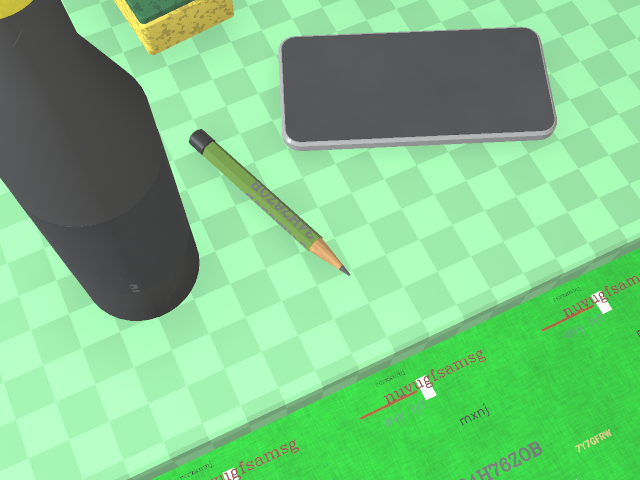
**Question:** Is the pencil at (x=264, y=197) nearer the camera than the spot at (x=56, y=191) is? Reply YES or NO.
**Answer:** NO

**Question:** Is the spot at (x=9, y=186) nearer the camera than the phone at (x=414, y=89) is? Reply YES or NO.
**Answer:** YES

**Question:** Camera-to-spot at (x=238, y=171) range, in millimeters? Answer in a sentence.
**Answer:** The estimated depth of the spot at (x=238, y=171) from the camera is 427 mm.

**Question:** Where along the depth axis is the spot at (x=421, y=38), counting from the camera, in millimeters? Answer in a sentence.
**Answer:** The z-distance from the camera to the spot at (x=421, y=38) is 465 mm.

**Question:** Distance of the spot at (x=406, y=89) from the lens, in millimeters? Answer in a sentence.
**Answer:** The range from the camera to the spot at (x=406, y=89) is 451 mm.

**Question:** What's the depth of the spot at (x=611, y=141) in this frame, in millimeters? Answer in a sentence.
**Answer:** In this image, the depth of the spot at (x=611, y=141) is roughly 449 mm.

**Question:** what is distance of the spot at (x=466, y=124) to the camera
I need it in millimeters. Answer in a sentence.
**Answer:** The spot at (x=466, y=124) is at a depth of 442 mm.

